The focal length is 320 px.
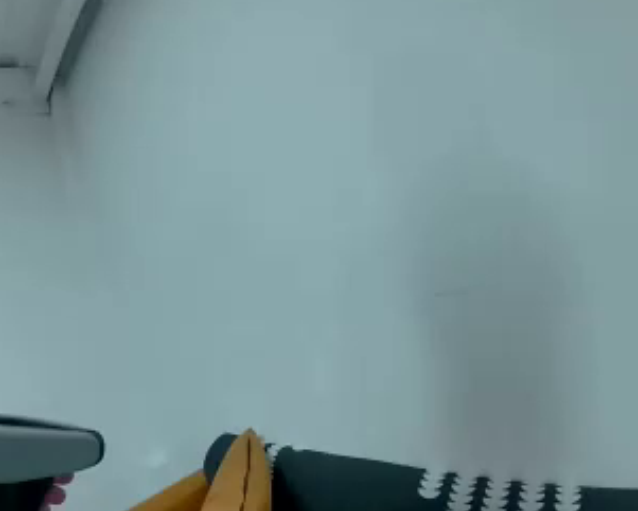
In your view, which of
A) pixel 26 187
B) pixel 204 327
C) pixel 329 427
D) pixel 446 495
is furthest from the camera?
pixel 26 187

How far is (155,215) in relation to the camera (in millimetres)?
1130

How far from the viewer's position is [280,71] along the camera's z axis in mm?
779

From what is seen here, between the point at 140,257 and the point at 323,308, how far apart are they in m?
0.888

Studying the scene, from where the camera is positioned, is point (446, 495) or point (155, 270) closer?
point (446, 495)

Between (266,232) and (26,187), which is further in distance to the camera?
(26,187)

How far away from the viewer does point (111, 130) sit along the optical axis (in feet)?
4.267

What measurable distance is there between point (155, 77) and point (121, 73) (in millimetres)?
315

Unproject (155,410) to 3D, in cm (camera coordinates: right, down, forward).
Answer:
(-78.2, 73.0, 128.3)

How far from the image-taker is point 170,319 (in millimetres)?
1132

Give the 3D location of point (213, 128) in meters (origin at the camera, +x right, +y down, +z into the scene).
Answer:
(-0.289, -0.384, 0.924)

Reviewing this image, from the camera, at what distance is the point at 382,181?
666 millimetres

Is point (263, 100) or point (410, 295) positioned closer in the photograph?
point (410, 295)

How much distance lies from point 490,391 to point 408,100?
0.549m

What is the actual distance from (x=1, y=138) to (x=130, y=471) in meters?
2.111

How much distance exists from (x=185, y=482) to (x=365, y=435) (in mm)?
701

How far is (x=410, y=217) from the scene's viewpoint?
639 millimetres

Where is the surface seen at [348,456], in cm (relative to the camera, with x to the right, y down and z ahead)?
(9.8, 49.4, 71.2)

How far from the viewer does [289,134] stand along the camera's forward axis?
0.778m

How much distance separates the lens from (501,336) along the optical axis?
0.547 meters

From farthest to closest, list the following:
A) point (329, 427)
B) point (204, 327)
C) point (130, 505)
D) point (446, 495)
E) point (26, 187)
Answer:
point (26, 187) → point (130, 505) → point (204, 327) → point (329, 427) → point (446, 495)

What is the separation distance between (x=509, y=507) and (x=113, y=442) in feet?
5.719

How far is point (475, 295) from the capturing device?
575 mm
